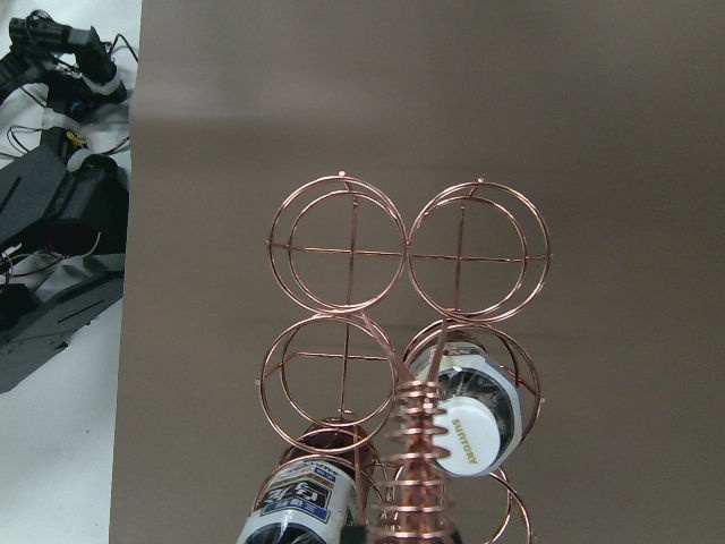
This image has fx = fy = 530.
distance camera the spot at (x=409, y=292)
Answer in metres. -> 0.543 metres.
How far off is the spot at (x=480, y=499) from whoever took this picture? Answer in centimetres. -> 53.8 centimetres.
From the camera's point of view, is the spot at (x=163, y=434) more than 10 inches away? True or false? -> True.
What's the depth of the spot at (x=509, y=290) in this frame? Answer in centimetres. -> 53.7 centimetres.
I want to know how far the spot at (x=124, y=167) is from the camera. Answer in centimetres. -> 66.0 centimetres.
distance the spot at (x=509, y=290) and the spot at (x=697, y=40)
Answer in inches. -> 12.4 inches.
